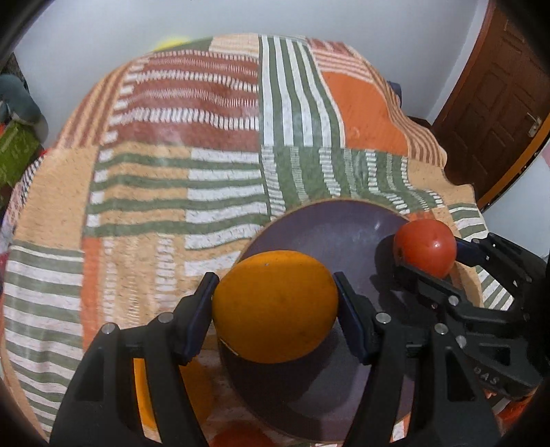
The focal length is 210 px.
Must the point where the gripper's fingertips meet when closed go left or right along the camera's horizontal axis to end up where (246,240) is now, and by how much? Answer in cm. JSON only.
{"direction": "left", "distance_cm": 2.3}

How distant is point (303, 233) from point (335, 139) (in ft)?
0.498

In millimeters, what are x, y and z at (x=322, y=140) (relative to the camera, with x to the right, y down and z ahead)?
(58, -101, 243)

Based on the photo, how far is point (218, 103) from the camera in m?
0.223

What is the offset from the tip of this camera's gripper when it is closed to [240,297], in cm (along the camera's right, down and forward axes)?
(-1.5, -0.2, -4.3)

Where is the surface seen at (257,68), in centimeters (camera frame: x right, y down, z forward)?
(-2.9, -23.6, 26.1)

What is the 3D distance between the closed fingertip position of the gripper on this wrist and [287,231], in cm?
4.0

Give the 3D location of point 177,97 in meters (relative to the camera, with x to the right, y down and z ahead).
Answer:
(-0.116, -0.147, 0.197)

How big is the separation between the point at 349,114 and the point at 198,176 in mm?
216

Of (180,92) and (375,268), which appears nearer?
(375,268)

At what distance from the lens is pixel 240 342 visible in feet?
0.282

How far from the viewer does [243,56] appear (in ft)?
0.843

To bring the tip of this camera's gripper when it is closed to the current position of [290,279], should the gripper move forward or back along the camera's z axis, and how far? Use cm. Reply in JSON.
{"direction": "back", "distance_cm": 3.9}

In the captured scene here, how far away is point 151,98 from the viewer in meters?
0.185

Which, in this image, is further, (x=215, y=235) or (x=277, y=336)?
(x=215, y=235)

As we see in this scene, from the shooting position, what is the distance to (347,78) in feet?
0.960

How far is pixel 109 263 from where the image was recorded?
141mm

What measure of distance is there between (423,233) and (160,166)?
233 millimetres

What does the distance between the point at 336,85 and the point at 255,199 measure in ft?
0.802

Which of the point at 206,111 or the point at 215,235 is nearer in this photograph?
the point at 215,235

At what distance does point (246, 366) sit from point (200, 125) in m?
0.232

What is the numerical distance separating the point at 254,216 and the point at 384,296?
12.9 centimetres

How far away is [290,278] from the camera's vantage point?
0.091 meters

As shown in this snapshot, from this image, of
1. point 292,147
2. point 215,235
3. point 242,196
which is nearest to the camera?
point 215,235

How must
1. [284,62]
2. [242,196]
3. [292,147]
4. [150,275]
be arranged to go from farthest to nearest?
[284,62], [292,147], [242,196], [150,275]

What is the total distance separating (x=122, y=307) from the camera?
128 mm

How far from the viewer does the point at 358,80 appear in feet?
0.983
